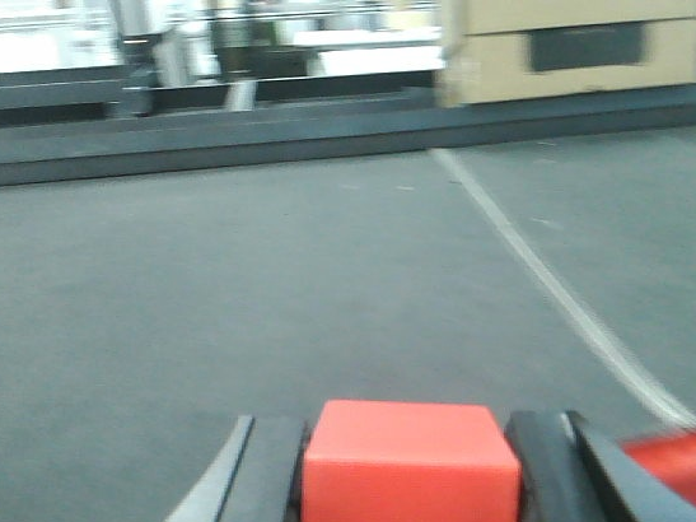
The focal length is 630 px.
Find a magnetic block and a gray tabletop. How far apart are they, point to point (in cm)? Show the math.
Magnetic block: at (411, 508), depth: about 9.1 cm
Gray tabletop: at (313, 279), depth: about 75.4 cm
Difference in the image plane: about 11.3 cm
Depth difference = 75.4 - 9.1 = 66.3 cm
Total distance = sqrt(difference in the image plane^2 + depth difference^2) = sqrt(11.3^2 + 66.3^2) = 67.3 cm
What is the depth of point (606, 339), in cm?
62.0
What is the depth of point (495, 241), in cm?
82.6
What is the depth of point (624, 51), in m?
1.208
